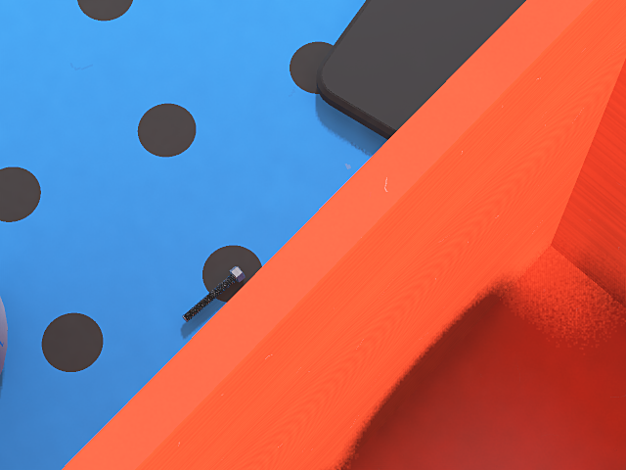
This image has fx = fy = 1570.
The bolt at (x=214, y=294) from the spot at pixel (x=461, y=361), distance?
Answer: 8.6 centimetres
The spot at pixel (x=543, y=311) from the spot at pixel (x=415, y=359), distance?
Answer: 7.3 centimetres
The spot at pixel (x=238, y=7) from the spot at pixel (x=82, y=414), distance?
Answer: 15.9 centimetres
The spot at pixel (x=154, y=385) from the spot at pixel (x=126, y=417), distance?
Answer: 0.8 centimetres
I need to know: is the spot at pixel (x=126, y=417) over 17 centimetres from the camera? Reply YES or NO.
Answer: YES
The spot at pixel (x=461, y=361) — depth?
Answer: 52.2 centimetres
